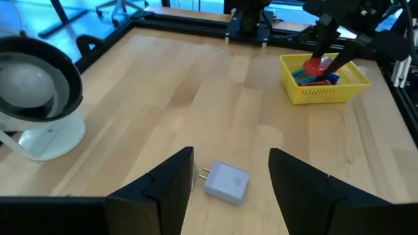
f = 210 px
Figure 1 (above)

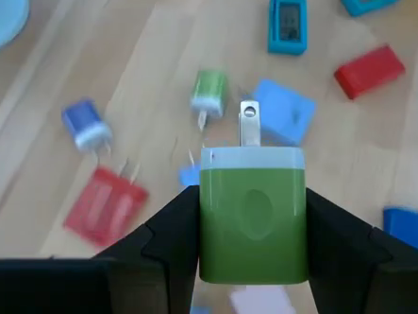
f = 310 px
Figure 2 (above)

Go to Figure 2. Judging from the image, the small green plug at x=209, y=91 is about 49 millimeters long.
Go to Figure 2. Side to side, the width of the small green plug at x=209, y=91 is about 30 millimeters.
